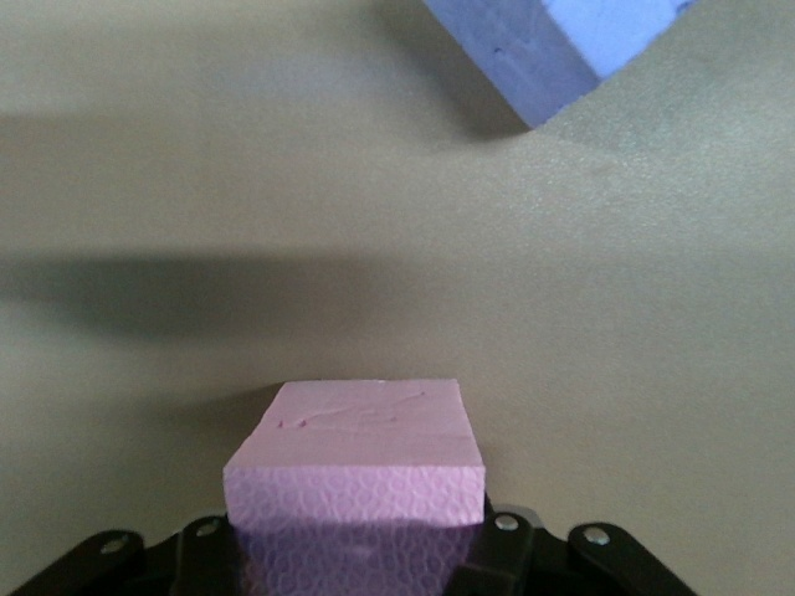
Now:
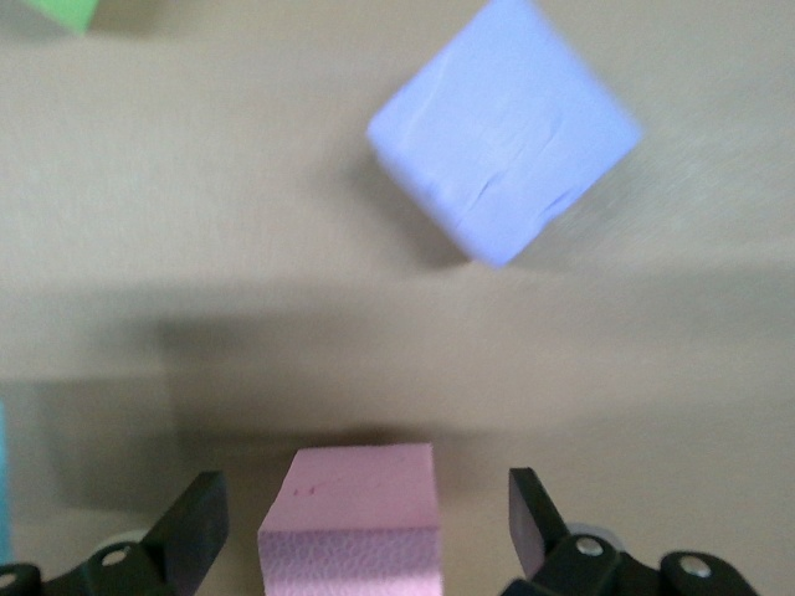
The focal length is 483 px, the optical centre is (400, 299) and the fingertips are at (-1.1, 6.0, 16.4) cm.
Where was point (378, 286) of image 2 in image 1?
[400, 160]
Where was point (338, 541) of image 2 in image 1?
[340, 483]
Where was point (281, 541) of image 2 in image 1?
[257, 481]
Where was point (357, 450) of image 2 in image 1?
[361, 383]
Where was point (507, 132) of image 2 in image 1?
out of view
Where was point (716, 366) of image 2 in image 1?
out of view
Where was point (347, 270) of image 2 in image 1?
[361, 139]
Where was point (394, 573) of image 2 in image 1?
[417, 527]
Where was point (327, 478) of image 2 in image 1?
[322, 411]
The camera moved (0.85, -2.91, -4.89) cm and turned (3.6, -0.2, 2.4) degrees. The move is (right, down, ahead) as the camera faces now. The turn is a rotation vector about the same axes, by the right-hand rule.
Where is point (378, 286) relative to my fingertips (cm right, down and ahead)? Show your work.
In image 1: (400, 160)
Lens distortion: small
Corrected for the turn = (400, 160) rotated by (-3.6, 0.2, -2.4) degrees = (397, 192)
Shift in y = 192 - 286 = -94 px
Pixels from centre = 192 - 299 = -107 px
Depth = (focal length · move down - pixels from centre · move ahead) / shift = (483 · (-2.91) - (-107) · (-4.89)) / (-94) = (-1405.53 - 523.23) / (-94) = -1928.76 / (-94) = 20.5 cm
Right of the camera = (x - centre x) · depth / focal length = (378 - 400) · 20.5 / 483 = -0.9 cm
Down from the camera = (y - centre y) · depth / focal length = (286 - 299) · 20.5 / 483 = -0.6 cm
From the fingertips = (right, down, depth) - fingertips = (-0.9, -0.6, 20.5) - (-1.1, 6.0, 16.4) = (0.2, -6.6, 4.1) cm
Between the fingers? no
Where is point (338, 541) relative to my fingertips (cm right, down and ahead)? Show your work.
In image 1: (340, 483)
Lens distortion: small, but the point shifts too little to triangulate reliably
Depth ≈ 15.2 cm
Right of the camera = (x - centre x) · depth / focal length = (338 - 400) · 15.2 / 483 = -2.0 cm
Down from the camera = (y - centre y) · depth / focal length = (541 - 299) · 15.2 / 483 = 7.6 cm
From the fingertips = (right, down, depth) - fingertips = (-2.0, 7.6, 15.2) - (-1.1, 6.0, 16.4) = (-0.9, 1.6, -1.2) cm
Between the fingers? maybe
